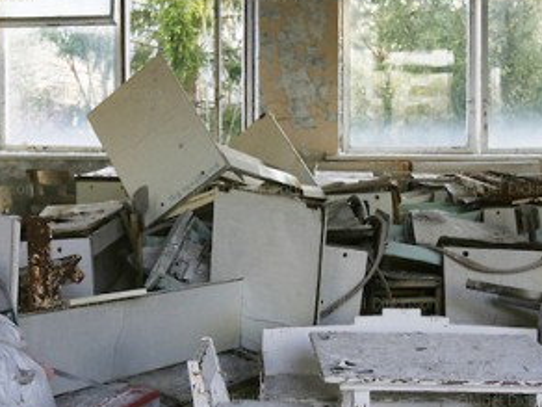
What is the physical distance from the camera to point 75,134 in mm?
9088

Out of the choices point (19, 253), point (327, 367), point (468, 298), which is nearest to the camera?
point (327, 367)

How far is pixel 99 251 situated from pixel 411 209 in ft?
6.96

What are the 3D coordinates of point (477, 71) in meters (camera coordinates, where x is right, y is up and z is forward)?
(2.03, 1.30, 8.67)

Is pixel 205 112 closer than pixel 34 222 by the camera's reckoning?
No

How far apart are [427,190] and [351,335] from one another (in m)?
2.96

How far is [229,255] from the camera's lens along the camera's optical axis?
437 cm

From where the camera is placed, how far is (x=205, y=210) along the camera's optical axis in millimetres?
4747

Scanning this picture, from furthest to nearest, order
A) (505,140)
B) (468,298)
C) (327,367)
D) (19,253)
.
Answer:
(505,140) → (468,298) → (19,253) → (327,367)

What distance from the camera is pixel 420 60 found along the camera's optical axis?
343 inches

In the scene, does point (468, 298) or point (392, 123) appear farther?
point (392, 123)

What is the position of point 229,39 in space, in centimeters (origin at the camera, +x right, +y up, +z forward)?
(-42, 165, 883)

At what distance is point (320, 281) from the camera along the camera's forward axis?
429 cm

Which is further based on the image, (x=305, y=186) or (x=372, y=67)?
(x=372, y=67)

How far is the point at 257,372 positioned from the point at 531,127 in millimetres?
5625

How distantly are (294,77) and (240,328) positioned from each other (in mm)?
4615

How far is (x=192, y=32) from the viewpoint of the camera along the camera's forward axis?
28.9 ft

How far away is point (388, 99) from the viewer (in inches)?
345

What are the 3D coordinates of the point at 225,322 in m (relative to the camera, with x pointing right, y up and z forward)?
(-0.22, -0.57, 4.23)

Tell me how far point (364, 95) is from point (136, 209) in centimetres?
462

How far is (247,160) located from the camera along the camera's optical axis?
4.73 meters

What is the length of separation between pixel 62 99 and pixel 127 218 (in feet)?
15.7

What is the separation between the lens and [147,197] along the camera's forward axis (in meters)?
4.58
